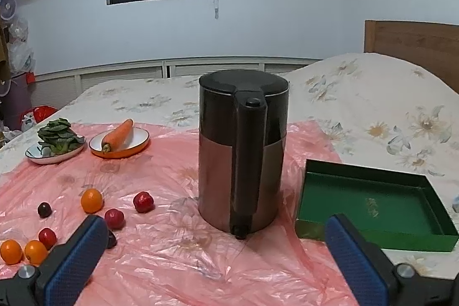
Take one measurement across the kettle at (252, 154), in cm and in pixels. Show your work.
Real span: about 12.5 cm
Endpoints: (198, 154), (283, 154)
Apparent span = 283 - 198 = 85 px
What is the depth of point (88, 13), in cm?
177.6
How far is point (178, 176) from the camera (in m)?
0.526
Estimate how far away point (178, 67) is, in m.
2.071
